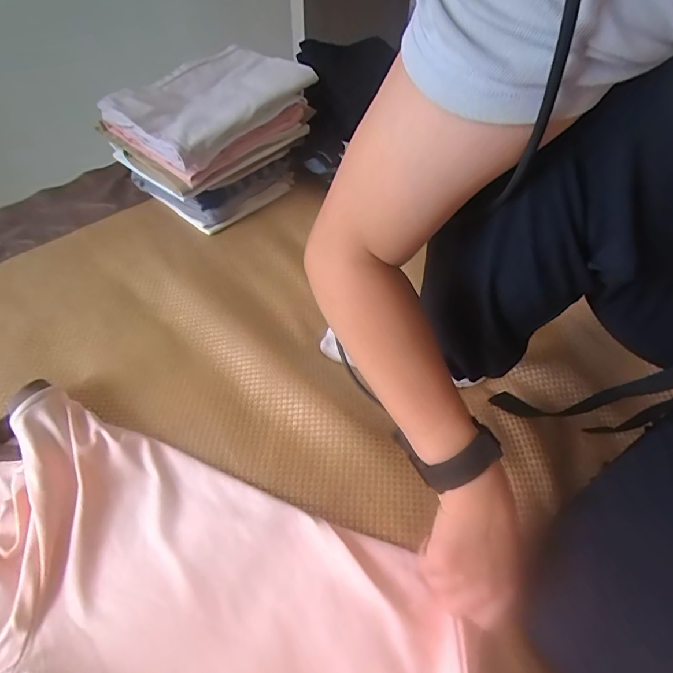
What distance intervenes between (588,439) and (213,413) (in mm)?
409

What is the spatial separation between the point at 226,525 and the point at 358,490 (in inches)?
5.19

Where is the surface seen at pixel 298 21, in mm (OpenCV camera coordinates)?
(-134, -1117, 1515)

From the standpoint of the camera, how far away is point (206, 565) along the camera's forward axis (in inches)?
14.76

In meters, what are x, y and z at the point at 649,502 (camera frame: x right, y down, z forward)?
(0.256, 0.136, 0.350)

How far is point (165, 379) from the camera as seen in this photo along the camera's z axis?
1.677 feet

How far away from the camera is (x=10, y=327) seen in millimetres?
542

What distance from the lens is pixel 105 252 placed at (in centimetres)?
61.8

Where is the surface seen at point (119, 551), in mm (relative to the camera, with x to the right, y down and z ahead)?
(-192, 190, 378)

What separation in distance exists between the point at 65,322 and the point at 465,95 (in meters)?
0.55

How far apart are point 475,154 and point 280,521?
0.35 m

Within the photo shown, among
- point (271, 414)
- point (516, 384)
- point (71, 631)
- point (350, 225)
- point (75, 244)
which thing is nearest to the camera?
point (350, 225)

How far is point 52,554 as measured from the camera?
378 mm

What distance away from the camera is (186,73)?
64.4 centimetres

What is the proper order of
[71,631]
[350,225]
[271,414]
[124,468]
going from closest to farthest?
1. [350,225]
2. [71,631]
3. [124,468]
4. [271,414]

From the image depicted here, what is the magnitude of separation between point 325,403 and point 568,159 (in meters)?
0.33

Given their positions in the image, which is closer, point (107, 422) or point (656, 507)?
point (656, 507)

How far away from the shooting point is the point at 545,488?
45.5 cm

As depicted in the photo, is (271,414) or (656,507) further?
(271,414)

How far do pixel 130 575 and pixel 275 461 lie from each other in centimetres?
15.7

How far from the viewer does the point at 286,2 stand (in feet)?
4.62

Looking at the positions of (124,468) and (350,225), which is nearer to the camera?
(350,225)

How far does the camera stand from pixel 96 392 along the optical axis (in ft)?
1.62
